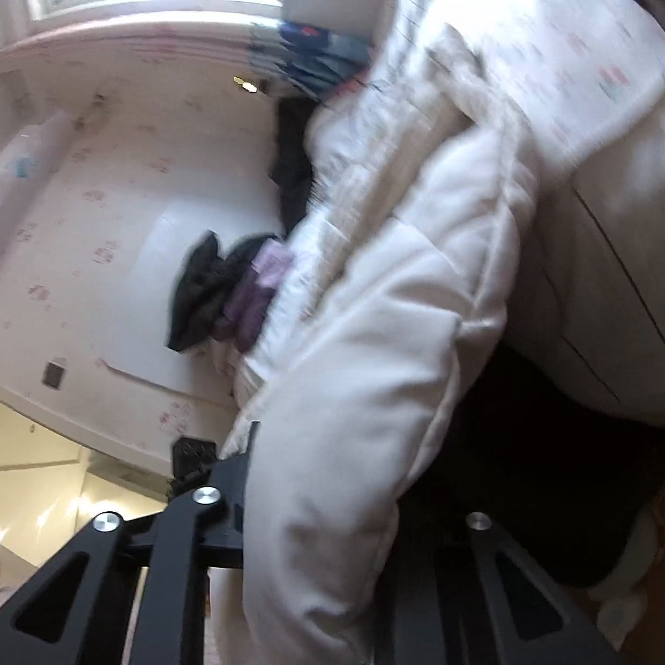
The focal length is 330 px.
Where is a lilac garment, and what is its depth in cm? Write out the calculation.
Pixel: (244, 313)
Edge pixels: (236, 286), (270, 302)
Size in the image = sqrt((270 - 236)^2 + (302 - 286)^2) = 38 px
Actual size: about 10.0 cm
Distance from the camera = focal length * actual size / size in the image = 330 * 10.0 / 38 = 86.8 cm
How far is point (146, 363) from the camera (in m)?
1.121
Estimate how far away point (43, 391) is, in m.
1.030
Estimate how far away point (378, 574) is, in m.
0.063
